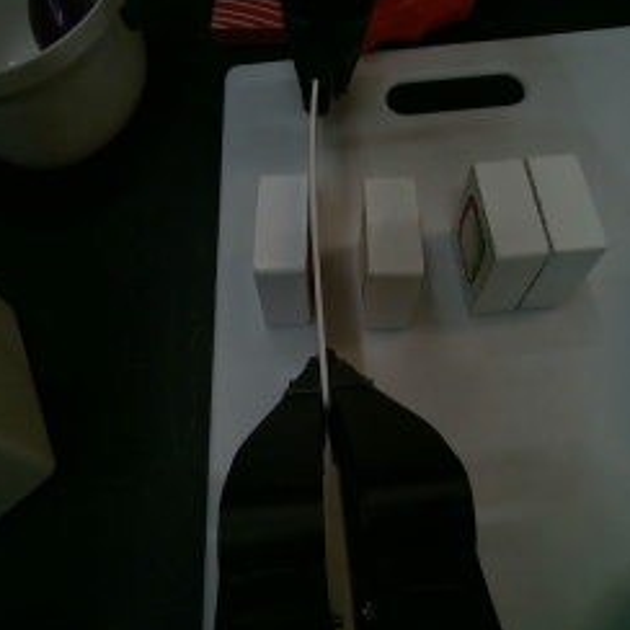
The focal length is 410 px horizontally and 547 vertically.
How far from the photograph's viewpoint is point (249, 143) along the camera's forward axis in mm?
245

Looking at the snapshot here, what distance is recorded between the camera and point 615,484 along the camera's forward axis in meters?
0.168

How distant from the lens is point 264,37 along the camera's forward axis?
278 millimetres

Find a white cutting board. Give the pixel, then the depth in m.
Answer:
(499, 419), 0.179 m

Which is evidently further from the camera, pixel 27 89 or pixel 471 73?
pixel 471 73

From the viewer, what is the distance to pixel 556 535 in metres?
0.162

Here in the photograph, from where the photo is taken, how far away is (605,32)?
0.868 feet

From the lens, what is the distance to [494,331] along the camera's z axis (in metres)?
0.194

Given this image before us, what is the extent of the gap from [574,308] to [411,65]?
152 mm

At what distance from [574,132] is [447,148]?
7.6cm

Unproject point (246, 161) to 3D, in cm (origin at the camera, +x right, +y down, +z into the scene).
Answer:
(-4.1, -6.9, 24.1)

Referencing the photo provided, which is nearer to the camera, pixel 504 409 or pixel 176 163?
pixel 504 409

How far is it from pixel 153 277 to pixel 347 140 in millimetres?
126

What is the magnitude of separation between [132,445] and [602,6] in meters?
0.366

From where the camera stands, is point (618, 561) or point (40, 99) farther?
point (40, 99)

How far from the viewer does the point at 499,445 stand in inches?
6.90

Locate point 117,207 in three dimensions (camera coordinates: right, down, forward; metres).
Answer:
(-0.116, -0.047, 0.237)

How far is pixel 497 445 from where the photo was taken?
175mm

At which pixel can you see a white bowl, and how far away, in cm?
(52,73), 20.6 cm
